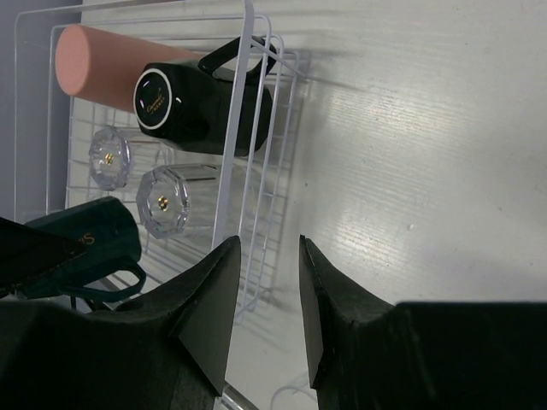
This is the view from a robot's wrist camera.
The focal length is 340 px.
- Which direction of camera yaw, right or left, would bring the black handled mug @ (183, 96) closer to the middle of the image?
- left
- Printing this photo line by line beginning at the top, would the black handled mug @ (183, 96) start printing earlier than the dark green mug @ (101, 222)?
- yes
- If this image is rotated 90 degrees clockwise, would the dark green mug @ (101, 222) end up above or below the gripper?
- above
